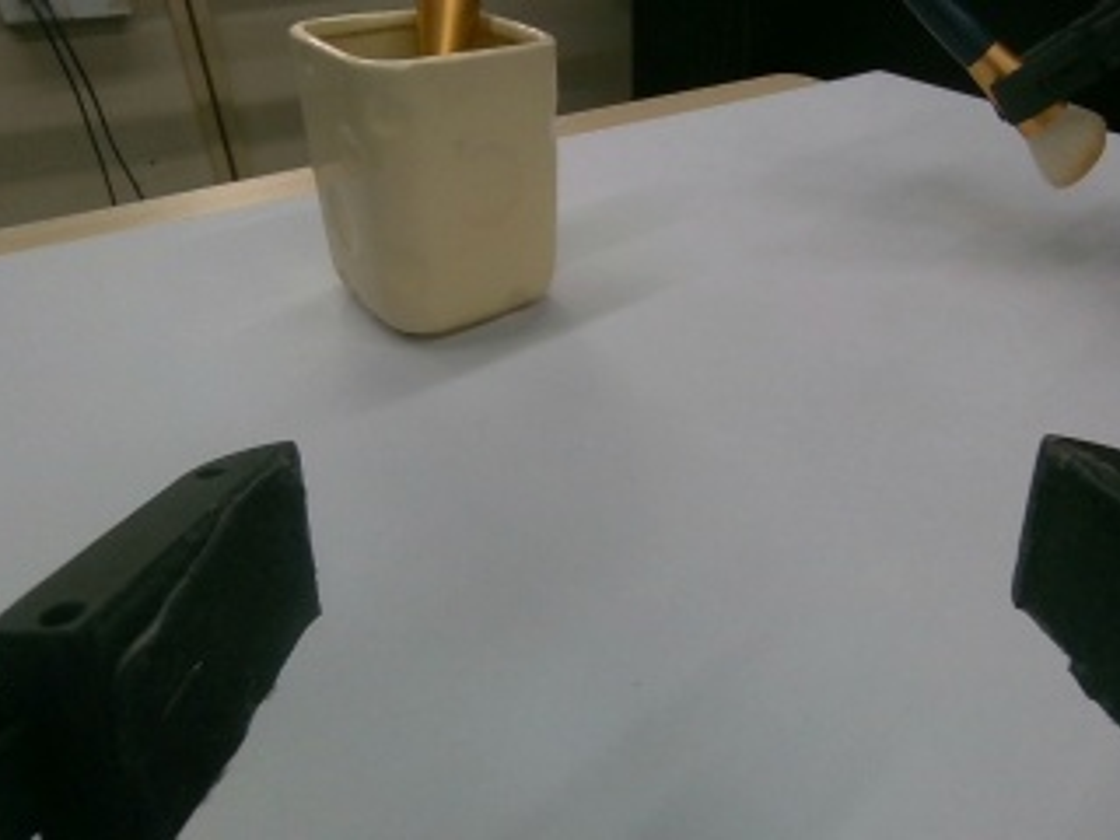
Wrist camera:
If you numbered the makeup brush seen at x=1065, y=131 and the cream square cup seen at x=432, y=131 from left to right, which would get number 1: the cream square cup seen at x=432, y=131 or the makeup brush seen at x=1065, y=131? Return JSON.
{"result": "the cream square cup"}

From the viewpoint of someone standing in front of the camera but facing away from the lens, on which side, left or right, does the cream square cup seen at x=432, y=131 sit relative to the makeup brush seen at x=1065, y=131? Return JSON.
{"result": "left"}

